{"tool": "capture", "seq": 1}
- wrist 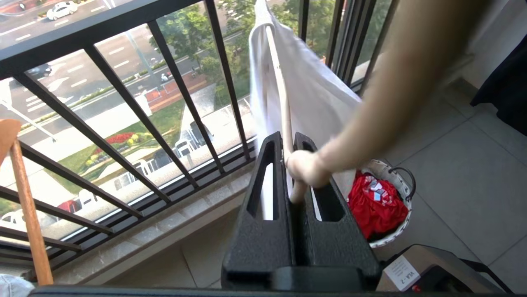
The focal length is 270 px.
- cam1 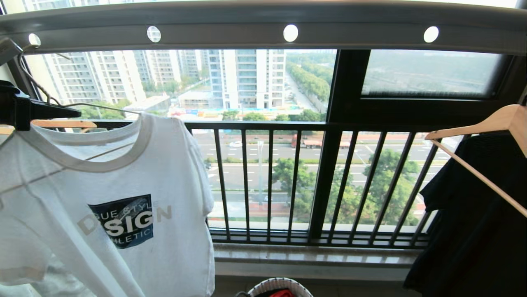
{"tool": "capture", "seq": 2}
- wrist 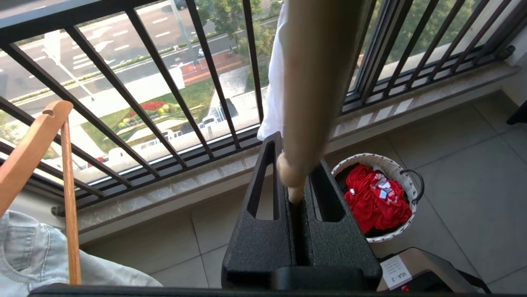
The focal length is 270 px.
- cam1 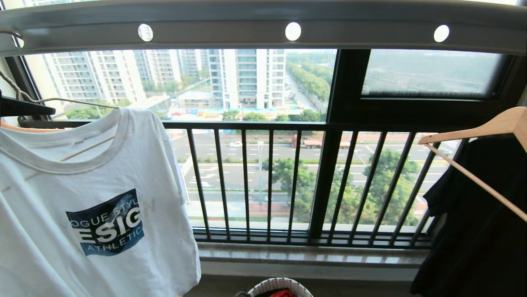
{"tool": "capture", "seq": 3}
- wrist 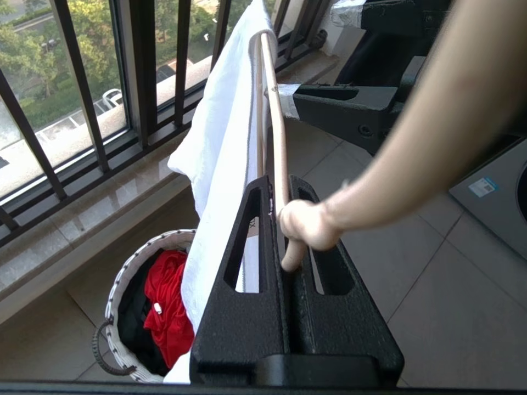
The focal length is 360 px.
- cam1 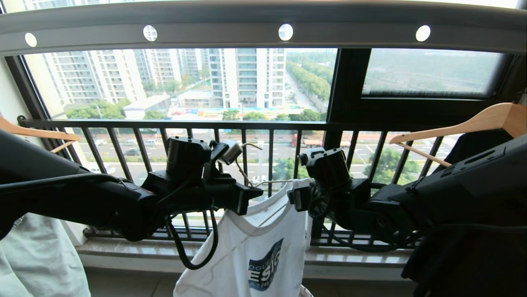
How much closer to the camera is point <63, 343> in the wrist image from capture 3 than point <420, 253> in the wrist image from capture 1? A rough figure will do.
15 cm
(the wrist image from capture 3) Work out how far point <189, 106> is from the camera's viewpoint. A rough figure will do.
92 cm
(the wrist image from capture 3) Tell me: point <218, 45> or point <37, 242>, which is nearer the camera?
point <37, 242>
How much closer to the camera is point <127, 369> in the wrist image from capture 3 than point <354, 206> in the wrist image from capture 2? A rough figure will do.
35 cm
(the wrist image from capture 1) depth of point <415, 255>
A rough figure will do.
97 cm
